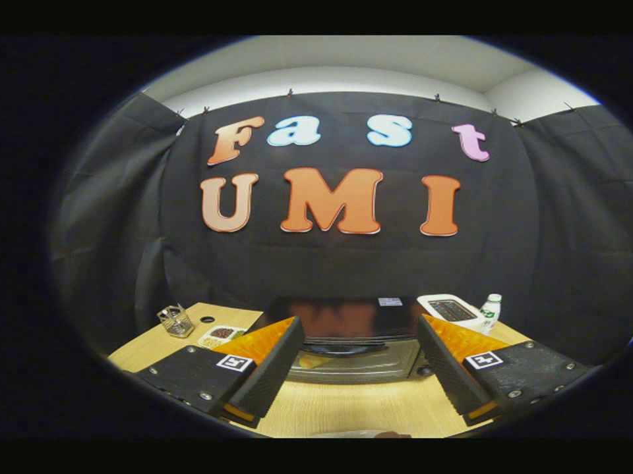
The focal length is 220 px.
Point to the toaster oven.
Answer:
(355, 330)

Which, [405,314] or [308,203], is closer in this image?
[405,314]

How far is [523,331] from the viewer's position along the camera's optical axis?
595 mm

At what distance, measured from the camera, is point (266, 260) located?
88.8cm

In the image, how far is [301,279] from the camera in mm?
863

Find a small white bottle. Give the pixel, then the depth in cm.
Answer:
(490,311), 38.3 cm

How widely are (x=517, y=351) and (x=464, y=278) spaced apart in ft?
2.935

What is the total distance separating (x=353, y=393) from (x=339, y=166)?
2.803ft

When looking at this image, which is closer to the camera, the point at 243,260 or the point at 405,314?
the point at 405,314

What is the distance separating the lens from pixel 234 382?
0.199 feet

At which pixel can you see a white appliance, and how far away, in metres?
[450, 311], 0.464 metres

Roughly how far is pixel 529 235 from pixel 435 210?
56.4 centimetres

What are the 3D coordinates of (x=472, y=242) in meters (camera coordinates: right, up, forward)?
(0.653, -0.021, 0.741)

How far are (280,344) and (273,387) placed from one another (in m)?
0.031

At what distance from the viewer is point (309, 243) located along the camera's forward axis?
0.853 metres

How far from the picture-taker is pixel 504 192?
2.297 feet

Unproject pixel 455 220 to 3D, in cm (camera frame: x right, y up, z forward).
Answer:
(56.4, 8.7, 75.4)

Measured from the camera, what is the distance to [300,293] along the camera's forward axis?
2.838 feet

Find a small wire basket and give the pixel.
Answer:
[175, 321]

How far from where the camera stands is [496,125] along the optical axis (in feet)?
2.259

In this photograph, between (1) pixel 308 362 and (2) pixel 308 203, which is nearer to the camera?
(1) pixel 308 362
